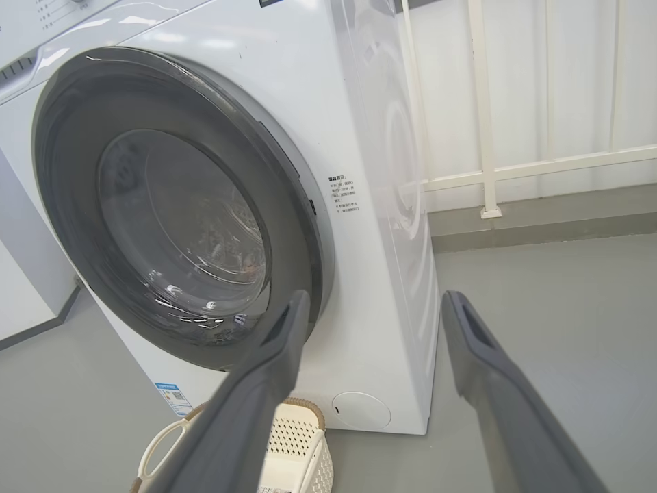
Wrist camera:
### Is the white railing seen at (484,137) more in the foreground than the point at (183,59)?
no

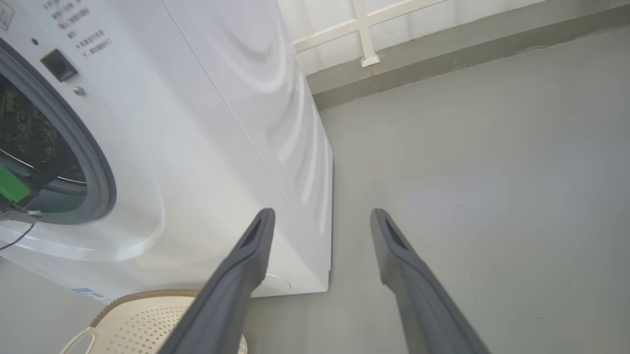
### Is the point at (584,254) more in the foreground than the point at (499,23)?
yes

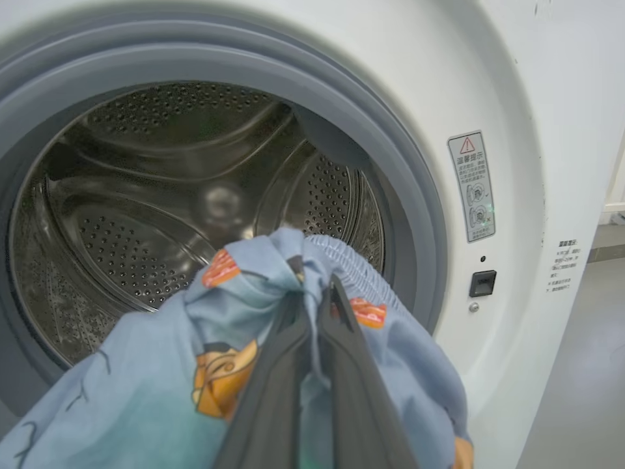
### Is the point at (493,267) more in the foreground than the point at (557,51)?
no

